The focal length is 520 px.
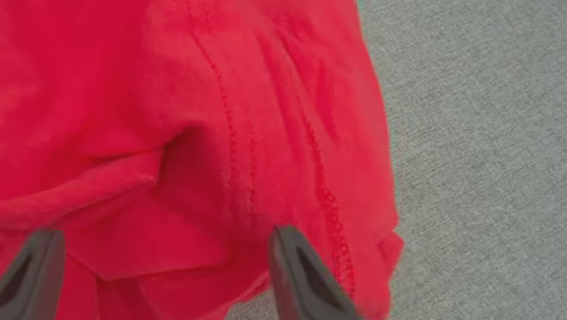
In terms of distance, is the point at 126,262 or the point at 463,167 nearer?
the point at 126,262

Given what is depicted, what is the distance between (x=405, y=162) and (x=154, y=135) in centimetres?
16.6

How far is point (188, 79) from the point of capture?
11.9cm

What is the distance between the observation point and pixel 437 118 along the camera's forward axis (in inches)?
11.01

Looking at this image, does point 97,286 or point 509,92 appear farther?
point 509,92

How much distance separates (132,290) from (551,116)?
0.25m

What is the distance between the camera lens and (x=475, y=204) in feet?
0.85

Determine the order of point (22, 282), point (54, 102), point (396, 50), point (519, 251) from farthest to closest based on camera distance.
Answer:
point (396, 50) > point (519, 251) > point (54, 102) > point (22, 282)

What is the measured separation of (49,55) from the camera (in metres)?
0.12

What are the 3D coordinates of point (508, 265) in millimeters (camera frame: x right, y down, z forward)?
(99, 48, 247)

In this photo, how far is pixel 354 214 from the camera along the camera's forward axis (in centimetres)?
14.7

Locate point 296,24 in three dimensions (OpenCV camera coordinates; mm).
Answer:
(3, -43, 179)

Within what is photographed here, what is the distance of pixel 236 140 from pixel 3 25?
61mm

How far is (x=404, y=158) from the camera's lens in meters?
0.26

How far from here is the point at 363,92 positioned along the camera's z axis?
18.1cm

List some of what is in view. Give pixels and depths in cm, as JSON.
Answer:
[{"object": "clothing", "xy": [38, 51], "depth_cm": 11.9}]

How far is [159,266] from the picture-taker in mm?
126
